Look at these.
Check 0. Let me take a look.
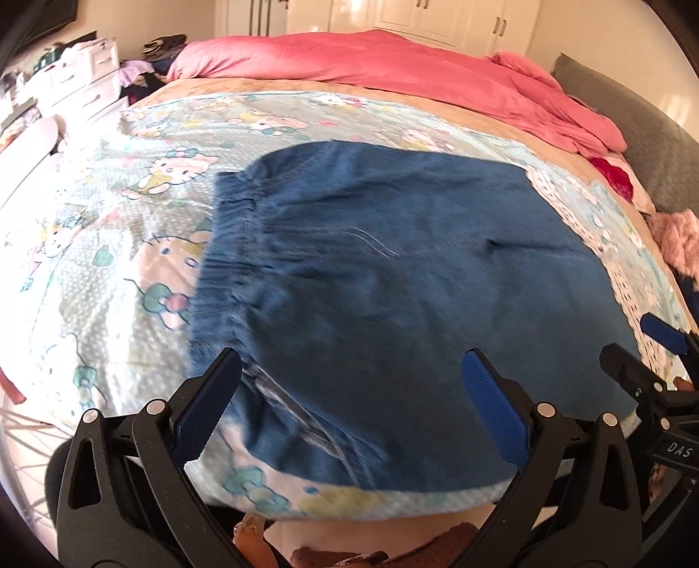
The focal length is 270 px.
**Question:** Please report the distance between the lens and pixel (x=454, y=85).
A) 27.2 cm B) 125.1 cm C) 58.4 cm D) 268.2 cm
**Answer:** C)

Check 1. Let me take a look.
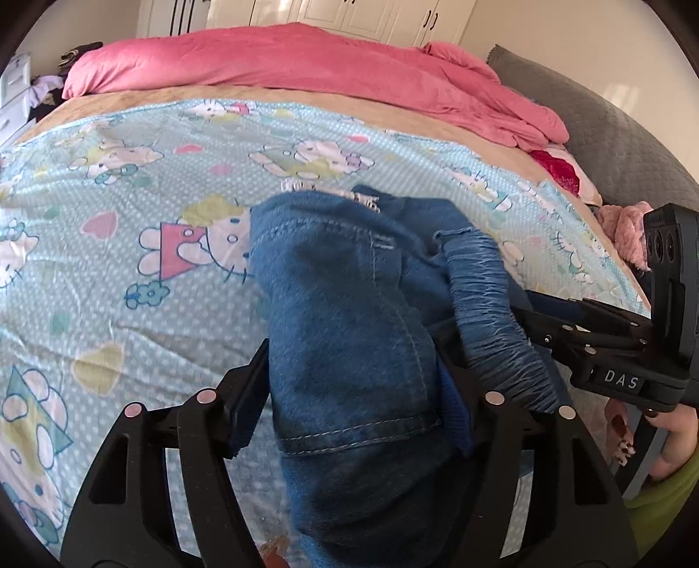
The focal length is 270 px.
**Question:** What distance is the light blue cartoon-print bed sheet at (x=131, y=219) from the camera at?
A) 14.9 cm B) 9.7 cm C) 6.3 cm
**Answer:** A)

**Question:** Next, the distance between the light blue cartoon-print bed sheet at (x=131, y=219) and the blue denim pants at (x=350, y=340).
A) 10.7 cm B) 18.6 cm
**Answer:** B)

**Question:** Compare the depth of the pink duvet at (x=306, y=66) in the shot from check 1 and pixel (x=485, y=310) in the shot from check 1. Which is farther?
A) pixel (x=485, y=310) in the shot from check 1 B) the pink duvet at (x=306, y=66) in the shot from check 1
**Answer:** B)

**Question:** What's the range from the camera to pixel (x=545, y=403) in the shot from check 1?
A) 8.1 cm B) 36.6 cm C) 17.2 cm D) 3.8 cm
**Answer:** A)

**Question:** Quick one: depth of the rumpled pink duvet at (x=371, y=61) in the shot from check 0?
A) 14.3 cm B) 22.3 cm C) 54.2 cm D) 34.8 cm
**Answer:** C)

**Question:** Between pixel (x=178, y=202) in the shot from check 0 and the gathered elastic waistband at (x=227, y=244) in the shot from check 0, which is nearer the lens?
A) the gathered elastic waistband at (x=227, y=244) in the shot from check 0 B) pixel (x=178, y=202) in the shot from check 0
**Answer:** A)

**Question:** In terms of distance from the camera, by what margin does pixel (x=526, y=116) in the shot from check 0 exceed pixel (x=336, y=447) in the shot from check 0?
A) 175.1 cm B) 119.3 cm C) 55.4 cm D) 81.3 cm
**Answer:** C)

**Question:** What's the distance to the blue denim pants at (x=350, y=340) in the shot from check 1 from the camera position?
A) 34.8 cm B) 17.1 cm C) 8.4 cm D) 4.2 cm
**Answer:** C)

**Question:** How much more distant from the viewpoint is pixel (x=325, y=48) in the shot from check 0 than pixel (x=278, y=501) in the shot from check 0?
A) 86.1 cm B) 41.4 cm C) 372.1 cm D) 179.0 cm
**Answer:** B)

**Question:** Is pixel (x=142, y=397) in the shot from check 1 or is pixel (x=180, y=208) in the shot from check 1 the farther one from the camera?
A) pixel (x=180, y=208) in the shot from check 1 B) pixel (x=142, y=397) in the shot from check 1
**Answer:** A)

